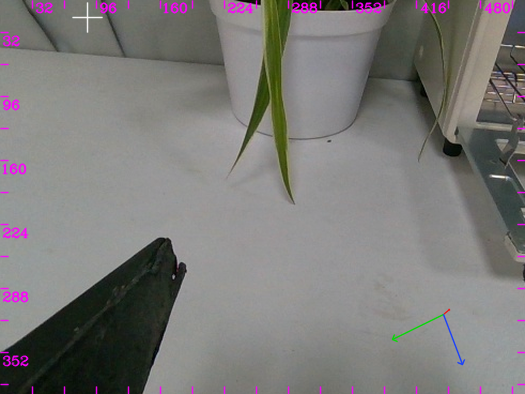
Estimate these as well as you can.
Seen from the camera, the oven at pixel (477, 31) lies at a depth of 0.331 m.
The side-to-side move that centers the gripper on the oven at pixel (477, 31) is 0.125 m to the right.
